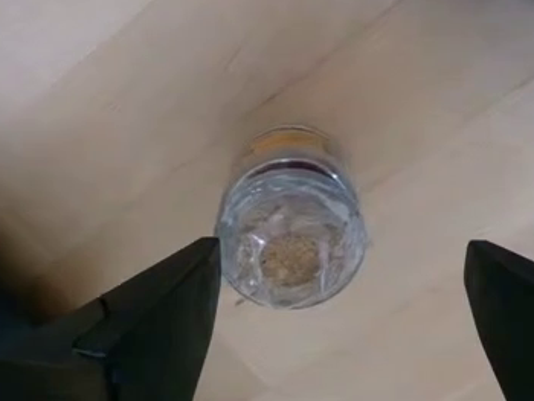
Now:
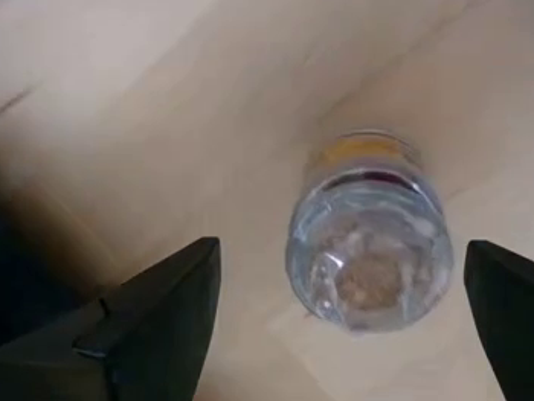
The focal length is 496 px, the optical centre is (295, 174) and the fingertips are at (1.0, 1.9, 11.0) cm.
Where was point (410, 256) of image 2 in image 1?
[326, 234]
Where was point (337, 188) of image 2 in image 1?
[261, 175]
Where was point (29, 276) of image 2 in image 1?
out of view
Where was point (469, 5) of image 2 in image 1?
[382, 13]
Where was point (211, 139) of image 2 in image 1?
[142, 132]
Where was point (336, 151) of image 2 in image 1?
[261, 144]
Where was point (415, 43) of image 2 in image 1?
[334, 47]
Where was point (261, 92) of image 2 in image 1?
[191, 88]
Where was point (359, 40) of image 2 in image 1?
[283, 42]
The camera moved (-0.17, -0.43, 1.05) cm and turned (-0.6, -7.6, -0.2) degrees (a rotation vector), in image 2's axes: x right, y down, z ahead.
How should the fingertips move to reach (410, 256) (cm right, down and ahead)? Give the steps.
Match in image 1: (326, 234)
Lens distortion: small
Without the rotation = (326, 234) rotated by (0.6, 7.6, 0.2) degrees = (393, 230)
Disparity in y = 230 − 256 = -26 px
Pixels from centre = 230 − 174 = 56 px
Depth = (focal length × move down − pixels from centre × move ahead) ÷ disparity = (496 × (-0.43) − 56 × 1.05) ÷ (-26) = (-213.28 − 58.8) ÷ (-26) = -272.08 ÷ (-26) = 10.5 cm
Right of the camera = (x − centre x) × depth ÷ focal length = (410 − 295) × 10.5 ÷ 496 = 2.4 cm
Down from the camera = (y − centre y) × depth ÷ focal length = (256 − 174) × 10.5 ÷ 496 = 1.7 cm
Offset = (right, down, depth) − fingertips = (2.4, 1.7, 10.5) − (1.0, 1.9, 11.0) = (1.4, -0.2, -0.5) cm
Between the fingers? yes
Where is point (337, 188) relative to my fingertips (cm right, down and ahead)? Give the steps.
Match in image 1: (261, 175)
Lens distortion: small
Without the rotation = (261, 175) rotated by (0.6, 7.6, 0.2) degrees = (327, 170)
Disparity in y = 170 − 188 = -18 px
Pixels from centre = 170 − 174 = -4 px
Depth = (focal length × move down − pixels from centre × move ahead) ÷ disparity = (496 × (-0.43) − (-4) × 1.05) ÷ (-18) = (-213.28 − (-4.2)) ÷ (-18) = -209.08 ÷ (-18) = 11.6 cm
Right of the camera = (x − centre x) × depth ÷ focal length = (337 − 295) × 11.6 ÷ 496 = 1.0 cm
Down from the camera = (y − centre y) × depth ÷ focal length = (188 − 174) × 11.6 ÷ 496 = 0.3 cm
Offset = (right, down, depth) − fingertips = (1.0, 0.3, 11.6) − (1.0, 1.9, 11.0) = (0.0, -1.6, 0.6) cm
Between the fingers? maybe
